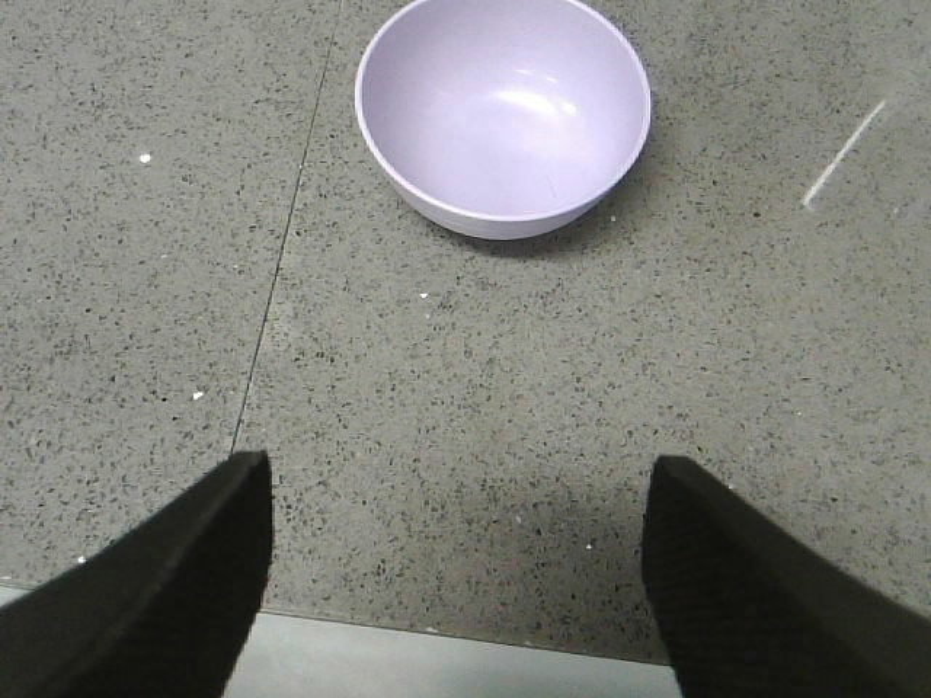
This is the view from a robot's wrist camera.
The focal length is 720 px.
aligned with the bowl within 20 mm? no
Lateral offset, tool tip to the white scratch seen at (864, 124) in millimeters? right: 224
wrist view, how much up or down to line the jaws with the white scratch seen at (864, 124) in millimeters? up: 31
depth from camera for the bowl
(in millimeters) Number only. 378
